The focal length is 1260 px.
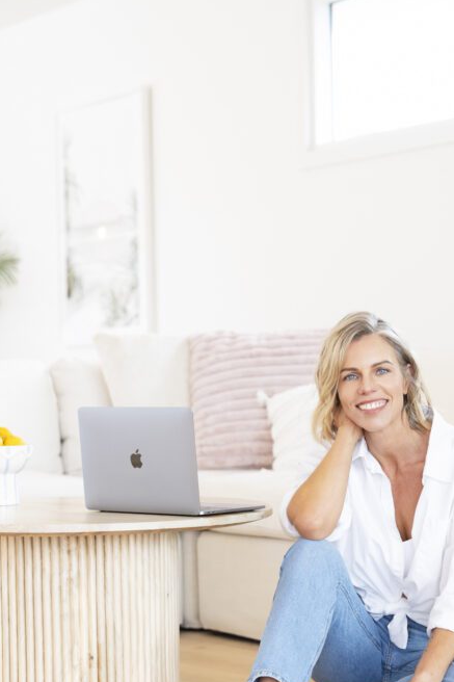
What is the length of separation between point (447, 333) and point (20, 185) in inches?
110

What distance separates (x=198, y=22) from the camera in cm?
550

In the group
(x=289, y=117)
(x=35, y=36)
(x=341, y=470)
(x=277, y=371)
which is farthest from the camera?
(x=35, y=36)

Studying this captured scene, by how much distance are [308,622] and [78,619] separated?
475 mm

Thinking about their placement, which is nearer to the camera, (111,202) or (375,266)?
(375,266)

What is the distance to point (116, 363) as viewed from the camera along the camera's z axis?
4489 millimetres

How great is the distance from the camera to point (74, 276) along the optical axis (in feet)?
20.1

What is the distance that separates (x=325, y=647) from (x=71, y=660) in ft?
1.65

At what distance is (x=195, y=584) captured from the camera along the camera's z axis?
3.81m

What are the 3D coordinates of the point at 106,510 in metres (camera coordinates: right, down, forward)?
(-0.25, 0.35, 2.63)

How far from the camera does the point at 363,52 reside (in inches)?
193

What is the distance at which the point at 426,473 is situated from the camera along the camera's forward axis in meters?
2.42

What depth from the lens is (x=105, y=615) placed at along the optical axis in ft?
8.24

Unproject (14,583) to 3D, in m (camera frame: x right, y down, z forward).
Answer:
(-0.42, 0.48, 2.52)

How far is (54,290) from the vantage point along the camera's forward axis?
6241mm

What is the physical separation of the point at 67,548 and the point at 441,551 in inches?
28.9

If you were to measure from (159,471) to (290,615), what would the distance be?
16.0 inches

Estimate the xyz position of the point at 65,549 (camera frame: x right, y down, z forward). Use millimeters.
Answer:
(-318, 412, 2504)

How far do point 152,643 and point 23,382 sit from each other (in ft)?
6.80

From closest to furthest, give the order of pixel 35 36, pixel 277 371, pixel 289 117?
1. pixel 277 371
2. pixel 289 117
3. pixel 35 36

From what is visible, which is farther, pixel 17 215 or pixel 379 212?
pixel 17 215

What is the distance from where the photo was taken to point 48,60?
6260 millimetres
